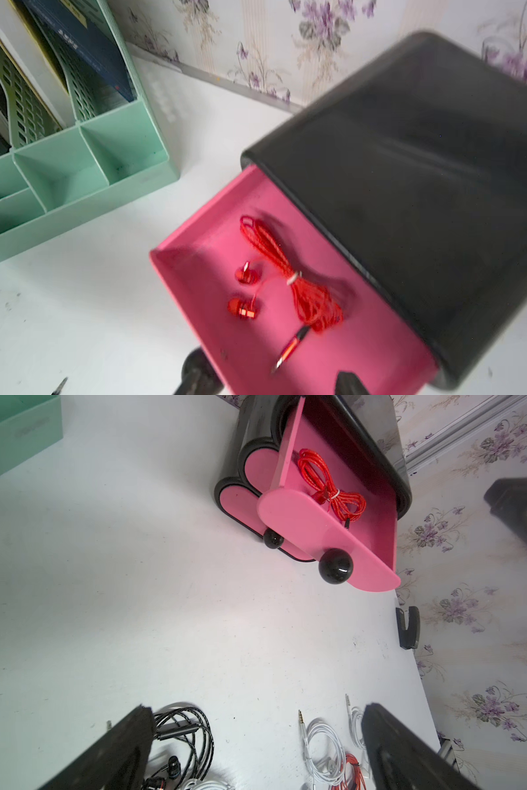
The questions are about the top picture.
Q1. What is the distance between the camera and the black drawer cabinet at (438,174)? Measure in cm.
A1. 19.0 cm.

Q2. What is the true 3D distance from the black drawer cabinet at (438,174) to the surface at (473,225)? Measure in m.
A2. 0.036 m.

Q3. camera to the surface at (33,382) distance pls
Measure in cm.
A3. 31.6 cm.

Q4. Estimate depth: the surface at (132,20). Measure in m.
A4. 0.569 m.

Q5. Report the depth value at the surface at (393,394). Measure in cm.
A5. 16.6 cm.

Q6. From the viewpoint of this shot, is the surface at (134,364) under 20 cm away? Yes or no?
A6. No.

